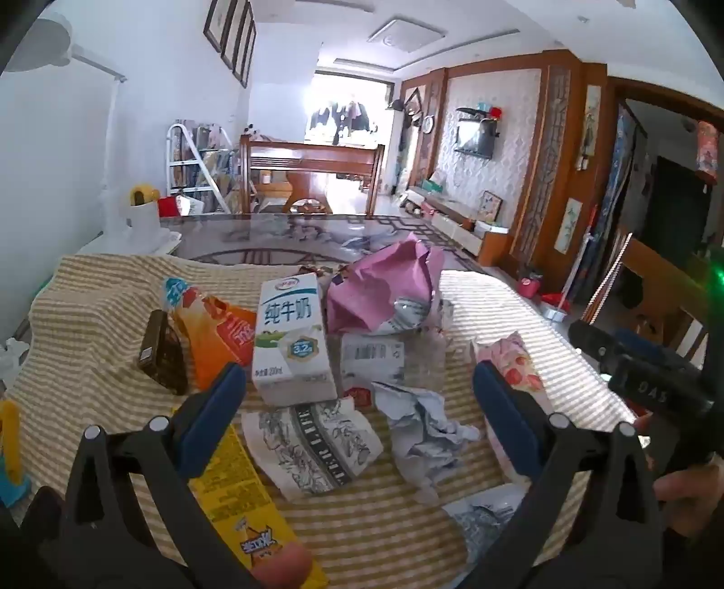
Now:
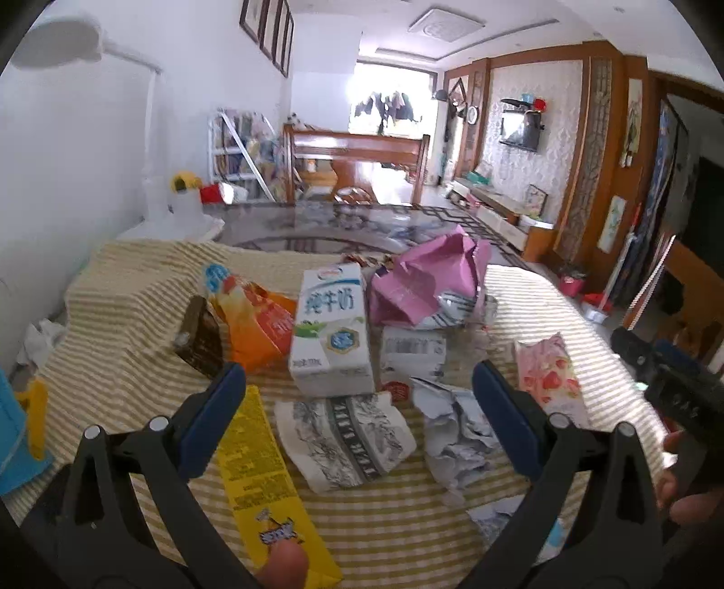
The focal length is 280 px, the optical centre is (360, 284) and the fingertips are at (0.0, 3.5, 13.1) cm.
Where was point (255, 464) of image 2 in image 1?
[227, 474]
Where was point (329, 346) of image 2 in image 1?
[289, 355]
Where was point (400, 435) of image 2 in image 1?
[366, 438]
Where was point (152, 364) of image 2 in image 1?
[117, 381]
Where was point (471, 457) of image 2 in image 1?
[439, 455]
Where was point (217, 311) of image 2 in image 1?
[178, 325]
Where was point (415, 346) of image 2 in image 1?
[373, 351]
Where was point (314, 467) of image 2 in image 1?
[285, 475]
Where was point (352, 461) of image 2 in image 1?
[321, 467]
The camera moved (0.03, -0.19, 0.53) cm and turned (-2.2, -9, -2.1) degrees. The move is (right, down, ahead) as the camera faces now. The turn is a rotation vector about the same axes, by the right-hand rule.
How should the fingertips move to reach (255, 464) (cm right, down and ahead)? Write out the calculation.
Match in image 1: (227, 474)
Lens distortion: too large to triangulate
Depth by eye: about 12.2 cm
Right of the camera: about -5.8 cm
Down from the camera: about 9.9 cm
Offset = (right, down, depth) - fingertips = (-5.8, 9.9, 12.2) - (0.0, 3.5, 13.1) = (-5.8, 6.4, -0.9) cm
Between the fingers? no
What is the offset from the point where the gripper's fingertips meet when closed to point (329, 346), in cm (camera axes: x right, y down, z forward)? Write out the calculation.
Match in image 1: (289, 355)
Lens distortion: small
Without the rotation = (289, 355) rotated by (2.2, 9, 2.1) degrees = (333, 340)
Disparity in y = 340 - 346 = -6 px, too small to triangulate
Depth by eye: about 18.7 cm
Right of the camera = (x - centre x) * depth / focal length = (329 - 360) * 18.7 / 280 = -2.1 cm
Down from the camera = (y - centre y) * depth / focal length = (346 - 284) * 18.7 / 280 = 4.1 cm
Offset = (right, down, depth) - fingertips = (-2.1, 4.1, 18.7) - (0.0, 3.5, 13.1) = (-2.1, 0.6, 5.6) cm
Between the fingers? no
